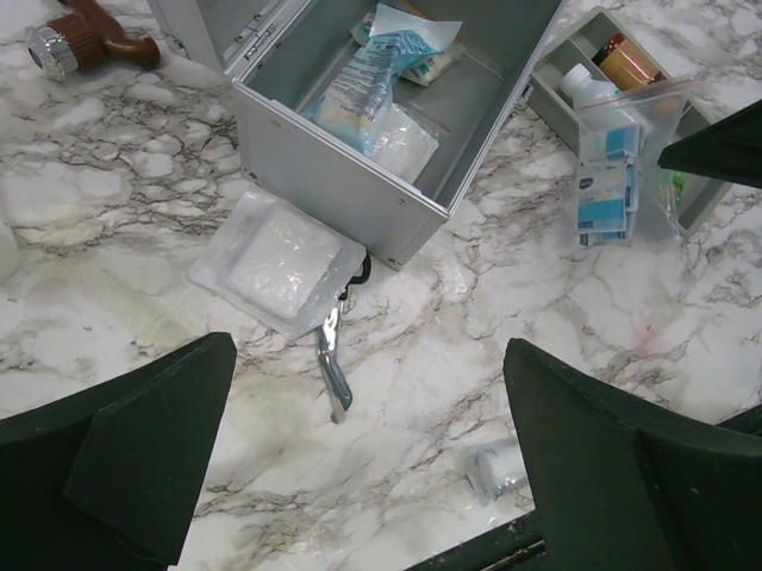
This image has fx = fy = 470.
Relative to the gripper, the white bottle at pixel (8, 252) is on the left.
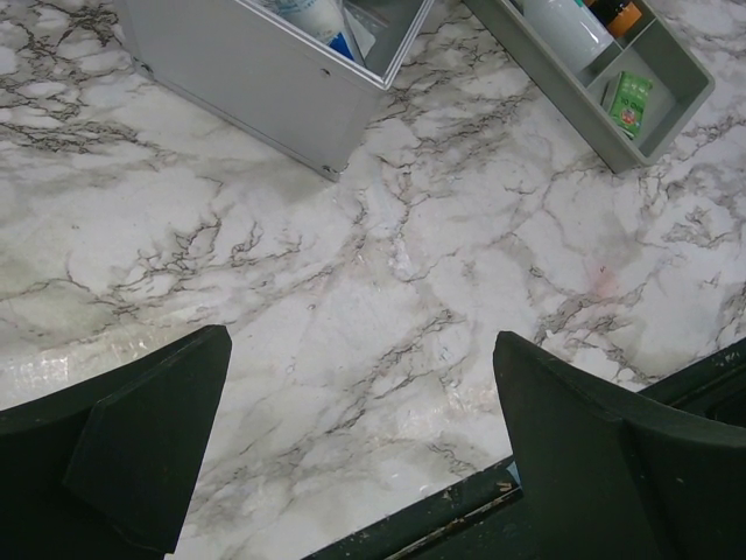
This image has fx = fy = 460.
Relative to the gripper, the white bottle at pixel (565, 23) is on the right.
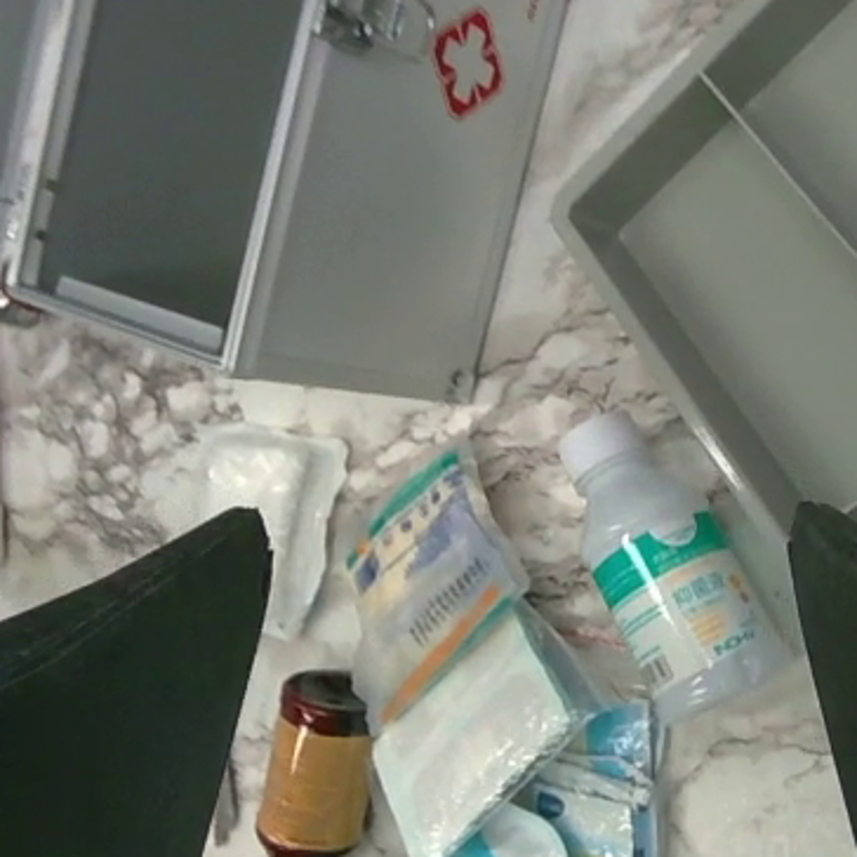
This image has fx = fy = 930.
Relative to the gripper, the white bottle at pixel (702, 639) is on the right.
